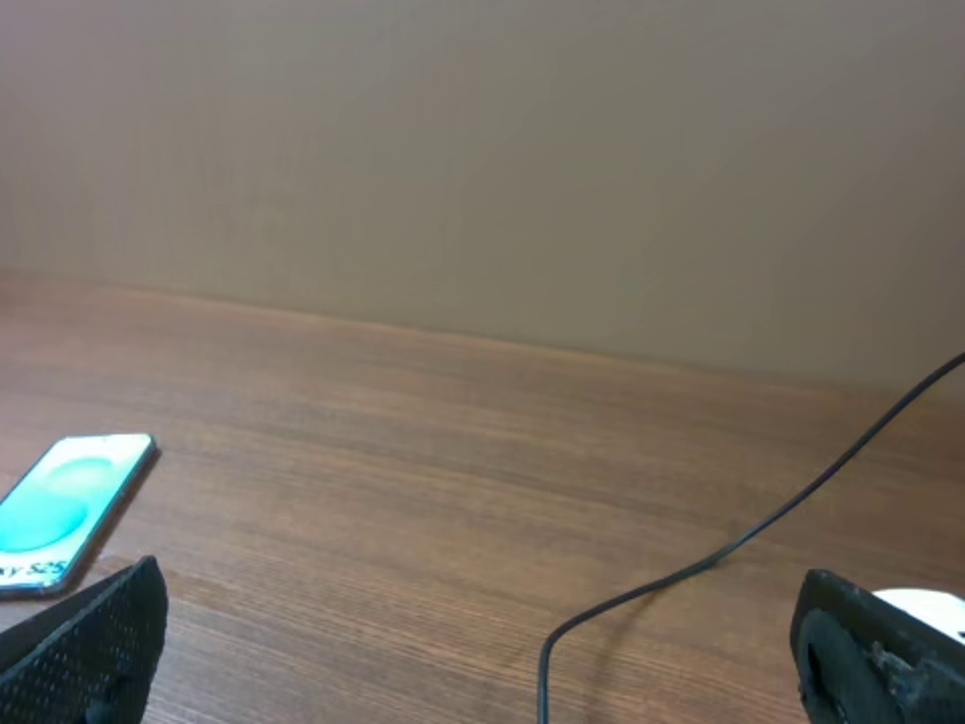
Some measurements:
- How far to go forward till I'm level with the phone at pixel (19, 556)?
- about 201 millimeters
- What side-to-side motion aligns the claw with the phone at pixel (19, 556)?
- 252 millimeters left
